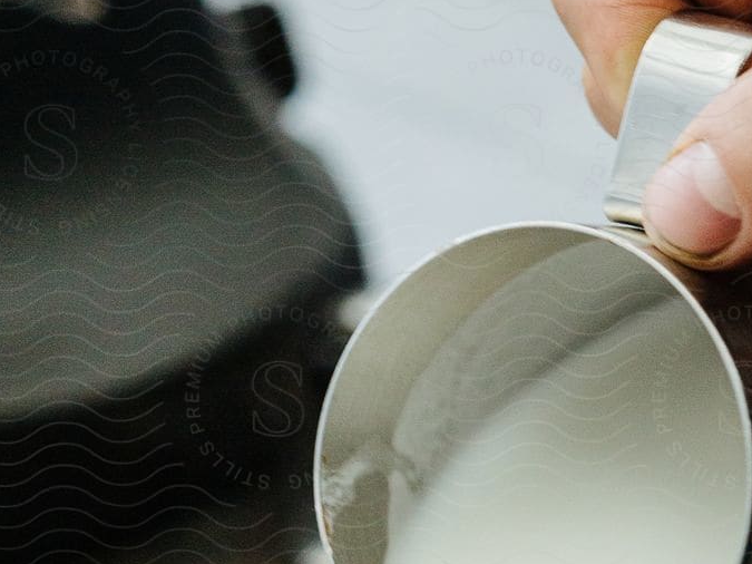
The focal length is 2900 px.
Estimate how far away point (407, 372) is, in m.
0.530
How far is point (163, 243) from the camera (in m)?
0.683
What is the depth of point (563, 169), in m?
0.705
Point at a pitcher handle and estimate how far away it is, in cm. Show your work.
Pixel: (673, 97)
Edges: (606, 217), (723, 18)
Apparent size = sqrt((723 - 606)^2 + (217 - 18)^2) = 231 px
Real size ≈ 4.1 cm
Distance from the camera = focal length * real size / apparent size = 2900 * 4.1 / 231 = 51.5 cm
